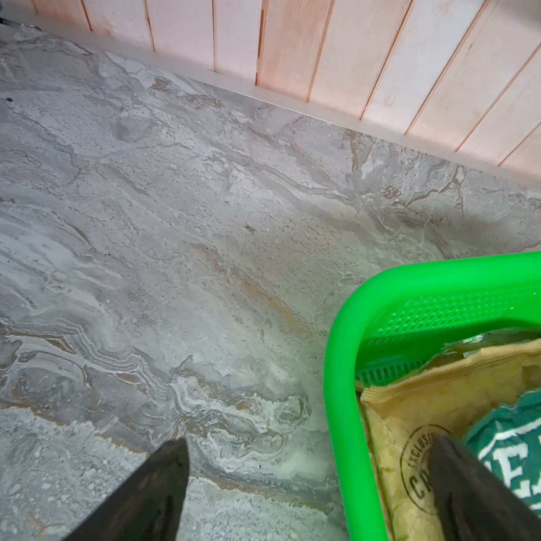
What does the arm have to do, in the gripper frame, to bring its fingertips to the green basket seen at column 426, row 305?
Right 80 millimetres / down 21 millimetres / forward 113 millimetres
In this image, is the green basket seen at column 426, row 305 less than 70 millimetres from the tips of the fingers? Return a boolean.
False
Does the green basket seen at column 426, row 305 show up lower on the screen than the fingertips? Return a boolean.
False
